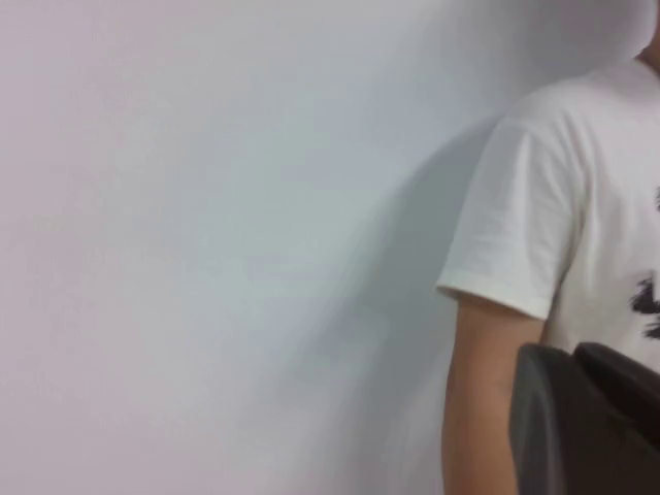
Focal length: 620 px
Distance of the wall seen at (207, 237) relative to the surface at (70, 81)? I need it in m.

0.155

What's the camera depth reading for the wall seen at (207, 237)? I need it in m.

0.510

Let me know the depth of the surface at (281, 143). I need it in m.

0.526

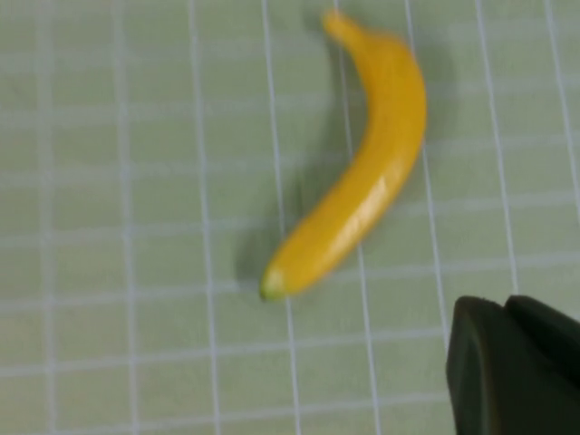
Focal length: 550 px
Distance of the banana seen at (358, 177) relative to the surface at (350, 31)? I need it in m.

0.089

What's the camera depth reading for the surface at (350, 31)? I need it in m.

0.318

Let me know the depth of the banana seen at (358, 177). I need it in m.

0.296

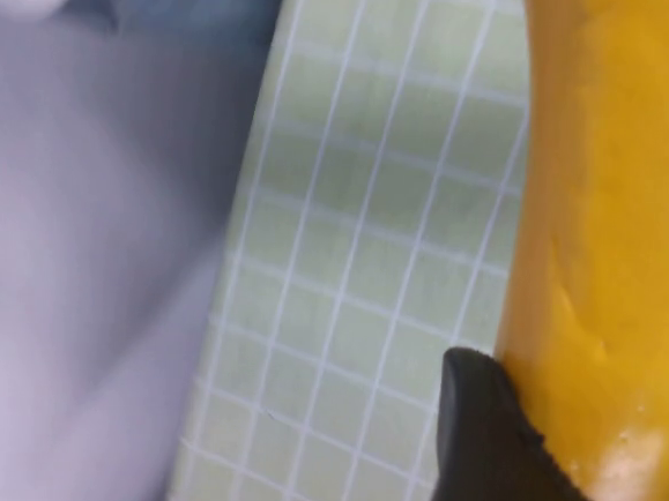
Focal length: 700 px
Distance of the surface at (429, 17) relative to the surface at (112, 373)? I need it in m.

0.375

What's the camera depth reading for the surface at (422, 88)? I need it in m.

0.405

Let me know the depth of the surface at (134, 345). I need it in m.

0.560

